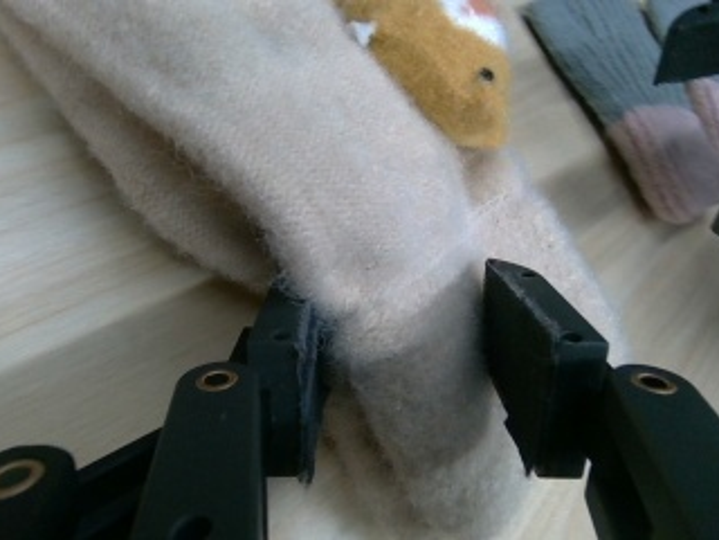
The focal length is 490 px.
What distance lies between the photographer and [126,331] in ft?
0.308

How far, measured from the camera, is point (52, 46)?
3.05 inches

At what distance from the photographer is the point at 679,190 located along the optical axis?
198 millimetres

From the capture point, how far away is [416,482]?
0.081m

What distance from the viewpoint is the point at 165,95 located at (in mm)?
70

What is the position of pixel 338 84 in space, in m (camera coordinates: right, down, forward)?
(-0.003, -0.030, 0.079)

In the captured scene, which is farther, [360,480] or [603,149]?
[603,149]

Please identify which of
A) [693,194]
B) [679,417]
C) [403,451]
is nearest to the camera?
[679,417]

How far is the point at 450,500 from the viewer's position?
0.270 ft

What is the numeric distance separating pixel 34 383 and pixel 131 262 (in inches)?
1.09

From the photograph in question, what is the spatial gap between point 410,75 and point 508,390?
56 mm

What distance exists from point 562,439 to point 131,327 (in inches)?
3.10

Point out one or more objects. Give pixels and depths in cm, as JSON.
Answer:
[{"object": "fuzzy cream fleece mitten", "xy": [335, 192], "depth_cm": 7.5}]

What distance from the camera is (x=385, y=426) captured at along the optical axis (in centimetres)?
8.0

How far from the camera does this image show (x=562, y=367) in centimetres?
6.5

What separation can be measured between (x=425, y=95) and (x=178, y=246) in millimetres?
58

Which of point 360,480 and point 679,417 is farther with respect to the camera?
point 360,480

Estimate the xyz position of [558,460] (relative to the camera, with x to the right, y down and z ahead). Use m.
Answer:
(0.029, 0.027, 0.070)
